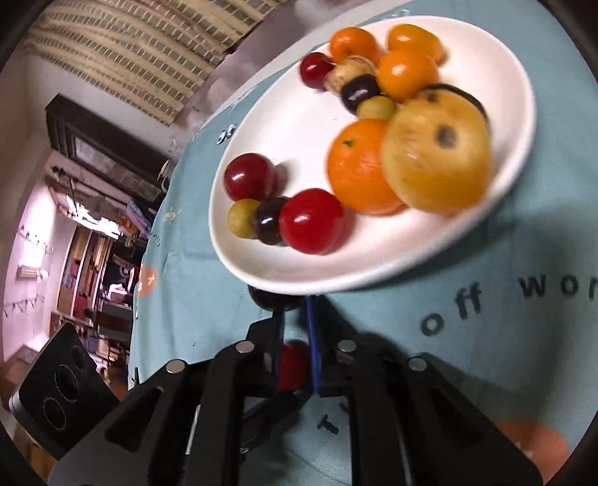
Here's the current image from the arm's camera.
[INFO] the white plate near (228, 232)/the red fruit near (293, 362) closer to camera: the red fruit
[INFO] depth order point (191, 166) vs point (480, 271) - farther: point (191, 166)
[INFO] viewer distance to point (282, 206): 129 millimetres
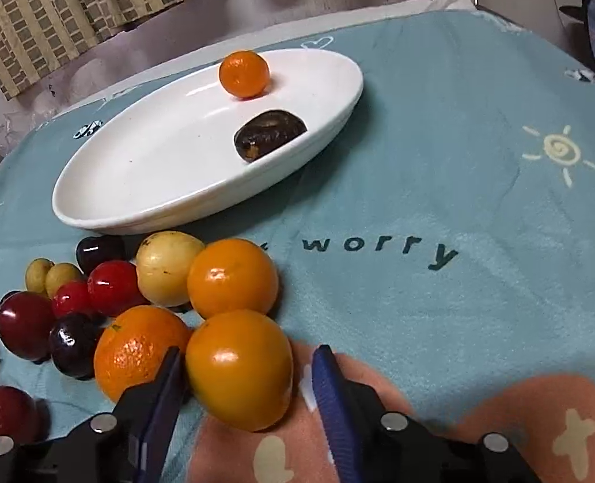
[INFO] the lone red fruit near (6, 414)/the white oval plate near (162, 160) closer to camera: the lone red fruit
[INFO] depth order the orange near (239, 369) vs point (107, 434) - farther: the orange near (239, 369)
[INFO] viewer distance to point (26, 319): 147 millimetres
